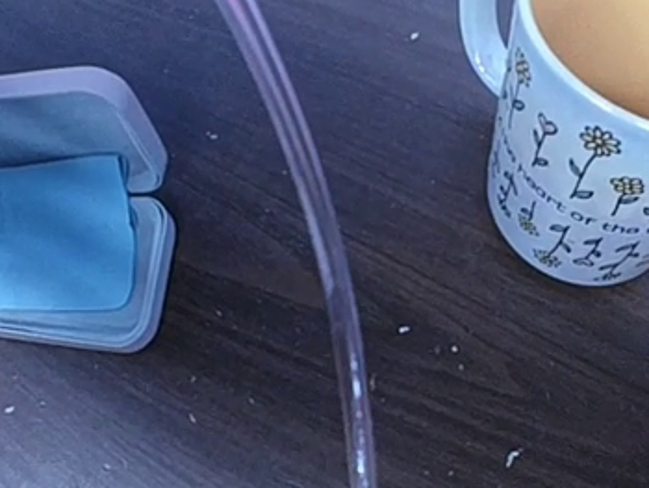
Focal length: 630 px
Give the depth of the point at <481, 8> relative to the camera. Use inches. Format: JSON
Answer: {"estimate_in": 9.7}
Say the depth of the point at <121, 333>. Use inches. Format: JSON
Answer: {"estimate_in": 10.2}
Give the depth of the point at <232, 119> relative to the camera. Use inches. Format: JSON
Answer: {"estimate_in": 11.9}
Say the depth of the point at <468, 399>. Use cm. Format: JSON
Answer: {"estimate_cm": 23.5}
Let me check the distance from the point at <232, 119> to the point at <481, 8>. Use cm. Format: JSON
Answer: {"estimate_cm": 12.9}
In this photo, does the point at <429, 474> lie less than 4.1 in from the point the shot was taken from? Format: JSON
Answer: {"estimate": false}
